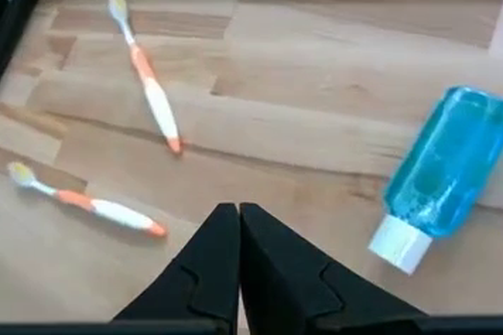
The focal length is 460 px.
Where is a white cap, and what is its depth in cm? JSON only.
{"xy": [399, 243], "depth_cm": 20.4}
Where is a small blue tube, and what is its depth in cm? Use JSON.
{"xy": [437, 183], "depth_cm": 20.3}
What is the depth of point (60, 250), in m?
0.355
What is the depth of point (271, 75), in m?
0.302
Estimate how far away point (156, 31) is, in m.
0.383
